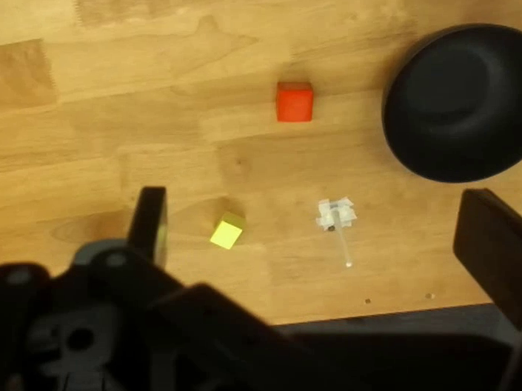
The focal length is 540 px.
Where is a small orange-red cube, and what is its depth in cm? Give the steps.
Pixel: (295, 103)
Opposite edges: (294, 82), (294, 122)
Size in the image = 122 − 82 = 40 px
Real size ≈ 4.3 cm
Depth = focal length × real size / size in the image = 540 × 4.3 / 40 = 58.0 cm
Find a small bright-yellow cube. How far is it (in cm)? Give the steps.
Pixel: (227, 232)
Opposite edges: (220, 246), (236, 214)
Size in the image = √((236 − 220)² + (246 − 214)²) = 36 px
Real size ≈ 4.5 cm
Depth = focal length × real size / size in the image = 540 × 4.5 / 36 = 67.5 cm
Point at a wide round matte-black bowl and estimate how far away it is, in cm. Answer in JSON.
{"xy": [472, 104], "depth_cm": 60.4}
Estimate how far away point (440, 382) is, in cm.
8.4
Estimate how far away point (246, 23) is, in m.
0.58
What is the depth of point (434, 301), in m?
0.73
